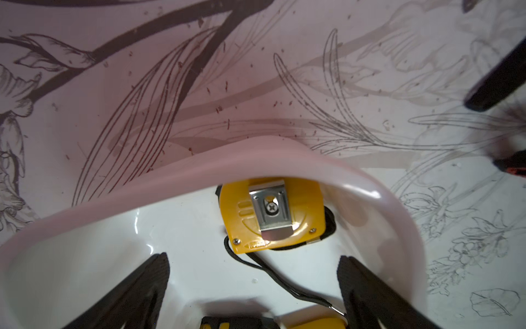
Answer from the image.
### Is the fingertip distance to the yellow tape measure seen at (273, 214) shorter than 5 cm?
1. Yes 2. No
1

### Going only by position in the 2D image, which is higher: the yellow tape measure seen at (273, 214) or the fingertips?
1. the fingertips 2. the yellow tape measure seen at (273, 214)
2

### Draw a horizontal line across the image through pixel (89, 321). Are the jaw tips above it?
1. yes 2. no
1

